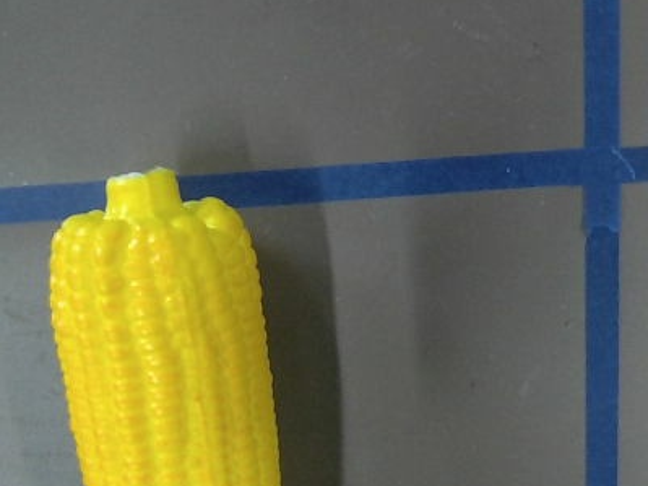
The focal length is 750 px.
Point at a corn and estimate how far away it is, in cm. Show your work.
Position in the image: (158, 322)
Edge pixels: (76, 440), (272, 417)
Size in the image = √((272 - 76)² + (440 - 417)²) = 197 px
Real size ≈ 4.8 cm
Distance from the camera = focal length × real size / size in the image = 750 × 4.8 / 197 = 18.3 cm
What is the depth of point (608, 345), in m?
0.22
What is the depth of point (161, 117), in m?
0.20
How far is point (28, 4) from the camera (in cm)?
19.7
